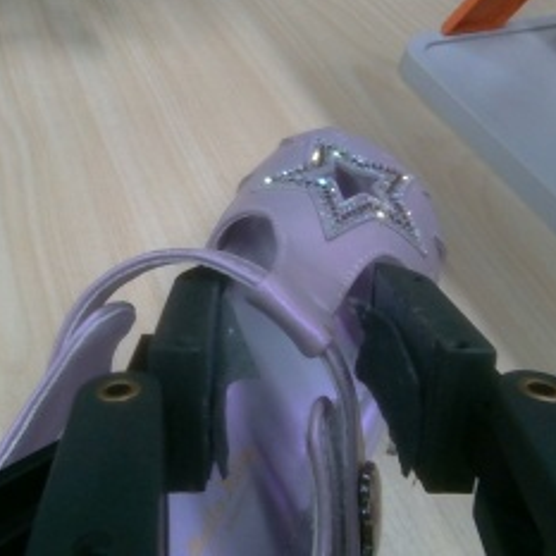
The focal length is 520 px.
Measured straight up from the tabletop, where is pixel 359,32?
approx. 0.0 in

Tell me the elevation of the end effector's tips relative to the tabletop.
approx. 1.9 in

